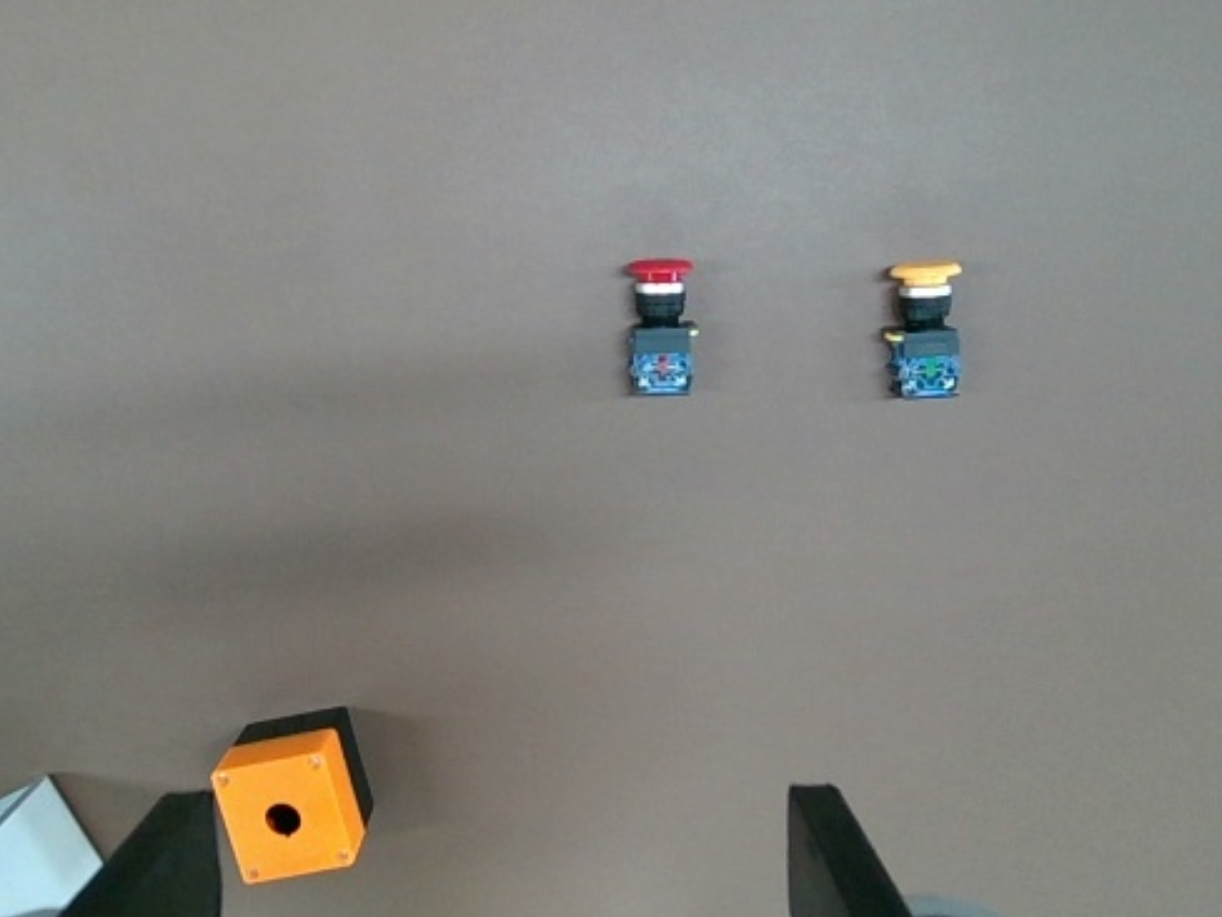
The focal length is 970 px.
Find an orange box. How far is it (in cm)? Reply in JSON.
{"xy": [291, 780], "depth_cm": 58.1}
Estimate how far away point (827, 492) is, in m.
0.604
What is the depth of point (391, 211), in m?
0.573
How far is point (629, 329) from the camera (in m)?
0.585
